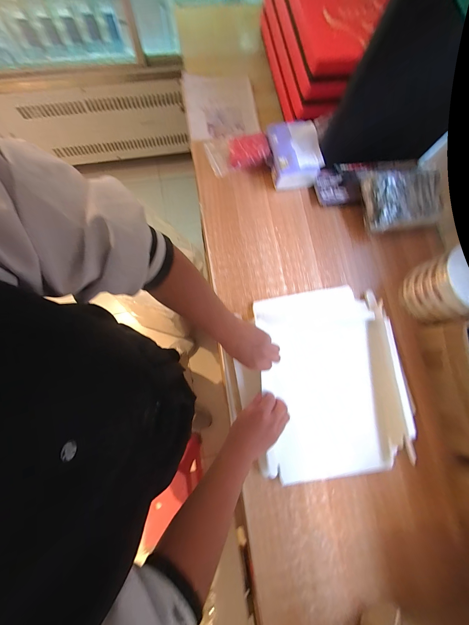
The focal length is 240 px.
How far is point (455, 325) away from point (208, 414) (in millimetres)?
1092

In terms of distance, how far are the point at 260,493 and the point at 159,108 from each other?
5.094 feet

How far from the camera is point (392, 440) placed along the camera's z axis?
1.606ft

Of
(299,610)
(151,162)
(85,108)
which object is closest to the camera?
(299,610)

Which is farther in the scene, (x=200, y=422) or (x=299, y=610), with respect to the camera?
(x=200, y=422)

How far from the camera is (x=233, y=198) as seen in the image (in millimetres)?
562

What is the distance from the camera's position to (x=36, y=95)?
95.9cm

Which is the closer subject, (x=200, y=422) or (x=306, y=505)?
(x=306, y=505)

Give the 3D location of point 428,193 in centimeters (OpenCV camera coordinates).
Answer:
(45.0, -27.5, 55.3)

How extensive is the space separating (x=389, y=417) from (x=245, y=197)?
0.580m

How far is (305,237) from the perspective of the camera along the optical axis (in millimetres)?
578

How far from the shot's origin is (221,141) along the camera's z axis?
1.883ft

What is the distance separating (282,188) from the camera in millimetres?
583

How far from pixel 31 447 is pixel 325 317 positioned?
536mm

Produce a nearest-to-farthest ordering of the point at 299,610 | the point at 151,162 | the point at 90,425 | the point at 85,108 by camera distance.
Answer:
the point at 90,425 → the point at 299,610 → the point at 85,108 → the point at 151,162

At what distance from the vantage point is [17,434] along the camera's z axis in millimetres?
311

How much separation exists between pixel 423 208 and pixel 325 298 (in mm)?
321

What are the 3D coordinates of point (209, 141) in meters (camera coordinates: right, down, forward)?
(-0.063, -0.429, 0.600)

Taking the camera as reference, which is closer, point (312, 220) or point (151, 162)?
point (312, 220)

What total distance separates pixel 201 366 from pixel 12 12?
1703 mm

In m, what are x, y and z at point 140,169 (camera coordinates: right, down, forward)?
(-0.544, -0.829, 1.389)

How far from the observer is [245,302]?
53.6 cm

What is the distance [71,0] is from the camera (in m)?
0.994
